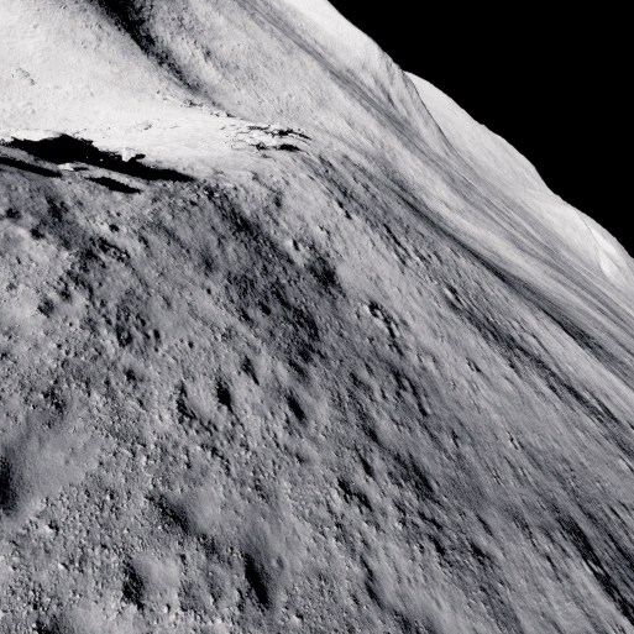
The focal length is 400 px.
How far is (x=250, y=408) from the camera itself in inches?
378

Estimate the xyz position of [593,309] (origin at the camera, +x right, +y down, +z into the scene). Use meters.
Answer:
(54.68, -1.43, 74.01)

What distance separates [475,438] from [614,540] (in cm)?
661

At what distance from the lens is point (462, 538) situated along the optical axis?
1006cm

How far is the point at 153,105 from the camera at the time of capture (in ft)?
173

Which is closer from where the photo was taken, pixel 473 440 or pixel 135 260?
pixel 135 260

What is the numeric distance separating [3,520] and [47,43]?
235 ft

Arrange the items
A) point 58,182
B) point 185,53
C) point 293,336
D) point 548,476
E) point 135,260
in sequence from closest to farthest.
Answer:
point 135,260 < point 293,336 < point 58,182 < point 548,476 < point 185,53

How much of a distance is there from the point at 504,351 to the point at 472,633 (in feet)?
58.7

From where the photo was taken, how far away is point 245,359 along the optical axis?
10777 mm

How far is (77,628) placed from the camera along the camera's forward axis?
530cm

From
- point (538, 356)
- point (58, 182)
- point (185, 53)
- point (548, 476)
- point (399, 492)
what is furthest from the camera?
point (185, 53)

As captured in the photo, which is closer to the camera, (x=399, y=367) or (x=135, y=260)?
(x=135, y=260)

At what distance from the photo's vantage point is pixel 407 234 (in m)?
30.9

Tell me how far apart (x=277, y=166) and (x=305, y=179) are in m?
2.02

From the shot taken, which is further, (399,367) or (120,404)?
(399,367)

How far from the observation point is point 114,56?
6109 cm

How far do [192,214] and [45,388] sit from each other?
355 inches

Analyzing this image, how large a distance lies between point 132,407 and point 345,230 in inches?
689

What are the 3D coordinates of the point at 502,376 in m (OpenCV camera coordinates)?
(9.83, 3.14, 20.11)

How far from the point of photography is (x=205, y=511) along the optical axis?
23.8 feet

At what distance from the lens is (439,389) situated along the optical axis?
50.3 ft

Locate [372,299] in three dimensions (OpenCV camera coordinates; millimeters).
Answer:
(2632, -782, 18157)
